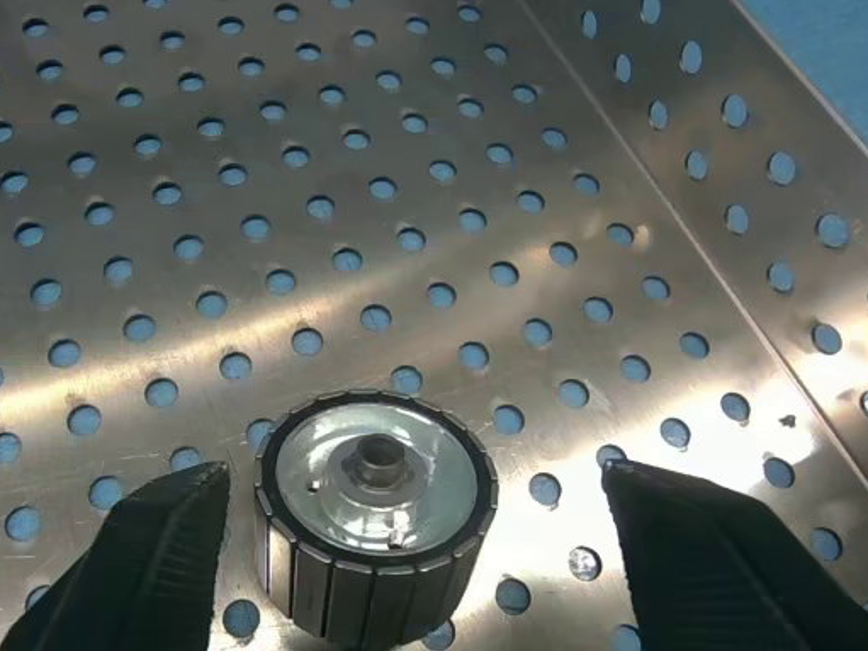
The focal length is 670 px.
Jaw opening for the roller, in inches? Just the number. Answer: 1.5
What depth would a depth sensor at the camera report for the roller, in inches? Just the number. Answer: 4.4
